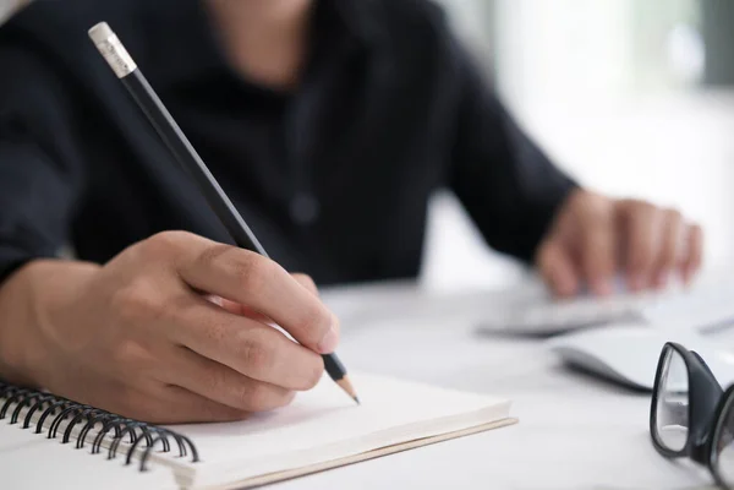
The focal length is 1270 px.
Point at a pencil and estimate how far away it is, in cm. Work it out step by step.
Position in the image: (189, 162)
Endpoints: (97, 26), (357, 401)
Size in the image = √((357 − 97)² + (401 − 26)²) = 456 px
True size ≈ 18.0 cm
Depth = focal length × true size / size in the image = 1270 × 18.0 / 456 = 50.1 cm
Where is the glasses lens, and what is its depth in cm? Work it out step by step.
Position in the image: (673, 403)
Endpoints: (672, 450), (673, 349)
Size in the image = √((673 − 672)² + (450 − 349)²) = 101 px
True size ≈ 3.8 cm
Depth = focal length × true size / size in the image = 1270 × 3.8 / 101 = 47.8 cm
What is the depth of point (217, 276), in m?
0.494
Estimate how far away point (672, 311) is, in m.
0.736
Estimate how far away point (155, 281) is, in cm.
51.3
